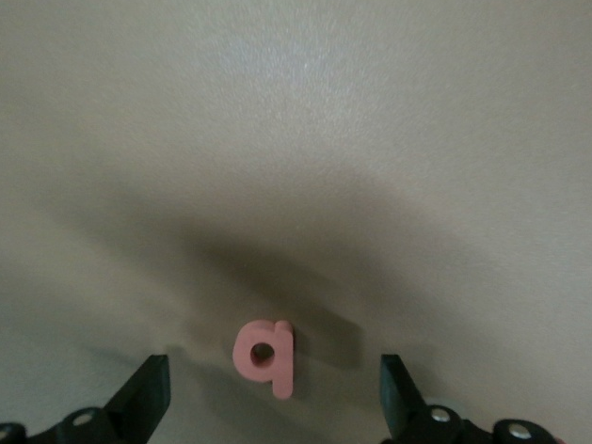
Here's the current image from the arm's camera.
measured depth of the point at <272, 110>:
139 mm
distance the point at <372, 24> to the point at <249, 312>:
123 mm
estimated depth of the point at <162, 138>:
142 mm
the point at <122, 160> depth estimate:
143 mm
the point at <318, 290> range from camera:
153 mm
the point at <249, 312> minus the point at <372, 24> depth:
22 mm
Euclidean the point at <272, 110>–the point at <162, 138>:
44 mm
